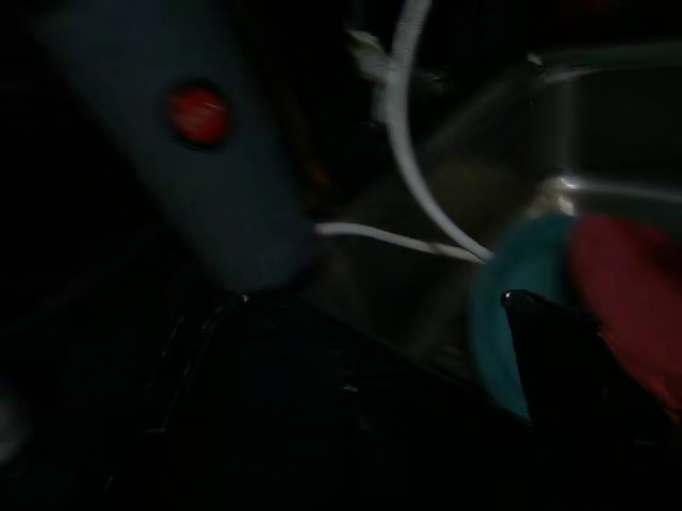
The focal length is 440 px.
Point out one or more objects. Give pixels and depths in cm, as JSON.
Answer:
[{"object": "grey tumbler", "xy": [204, 149], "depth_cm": 31.0}]

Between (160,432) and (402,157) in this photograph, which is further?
(402,157)

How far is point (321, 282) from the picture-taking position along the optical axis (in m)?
0.412

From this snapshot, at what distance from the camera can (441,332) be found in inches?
17.12

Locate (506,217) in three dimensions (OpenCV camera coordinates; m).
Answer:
(0.200, -0.045, 0.538)

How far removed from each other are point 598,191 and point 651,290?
0.970ft

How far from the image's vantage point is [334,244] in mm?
417

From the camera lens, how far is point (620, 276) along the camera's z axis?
1.228 feet

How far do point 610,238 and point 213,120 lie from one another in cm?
35.3

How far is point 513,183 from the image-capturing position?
21.48 inches

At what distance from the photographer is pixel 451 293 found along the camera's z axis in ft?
1.467

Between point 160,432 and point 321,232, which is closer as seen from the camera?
point 160,432

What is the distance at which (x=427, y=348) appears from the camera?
1.409 feet

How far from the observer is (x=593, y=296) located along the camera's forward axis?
0.377 m

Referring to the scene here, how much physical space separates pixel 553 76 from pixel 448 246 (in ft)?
1.065

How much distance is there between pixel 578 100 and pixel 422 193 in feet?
1.084

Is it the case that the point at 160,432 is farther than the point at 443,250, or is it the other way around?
the point at 443,250

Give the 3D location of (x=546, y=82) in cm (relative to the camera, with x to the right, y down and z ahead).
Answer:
(26.4, -22.7, 56.6)
